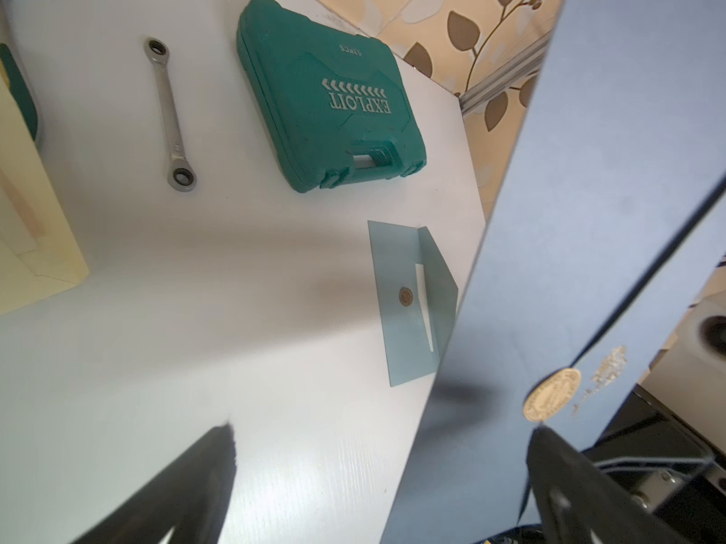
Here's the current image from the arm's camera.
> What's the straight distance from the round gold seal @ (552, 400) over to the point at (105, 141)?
approx. 35.1 cm
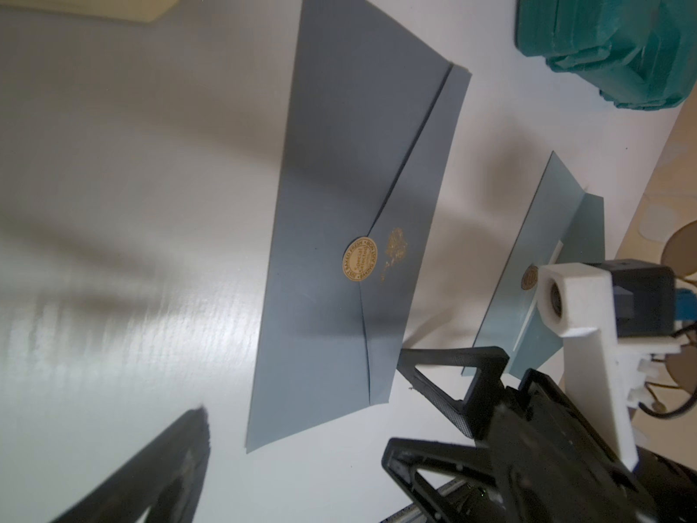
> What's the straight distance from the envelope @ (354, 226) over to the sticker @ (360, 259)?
approx. 2.0 cm
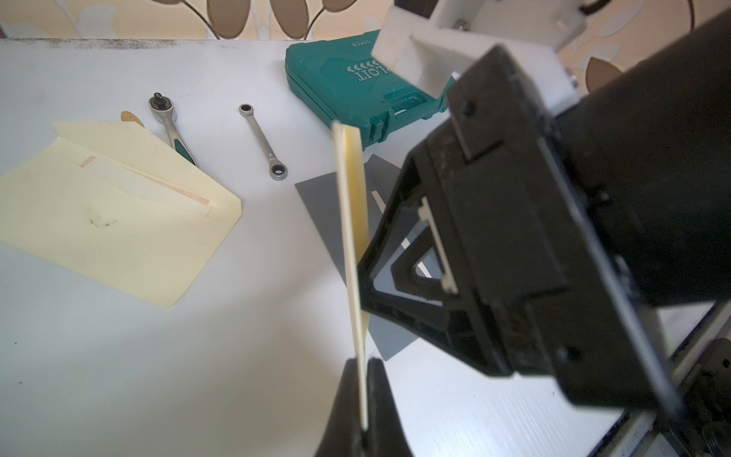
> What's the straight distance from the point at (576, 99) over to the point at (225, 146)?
approx. 36.1 cm
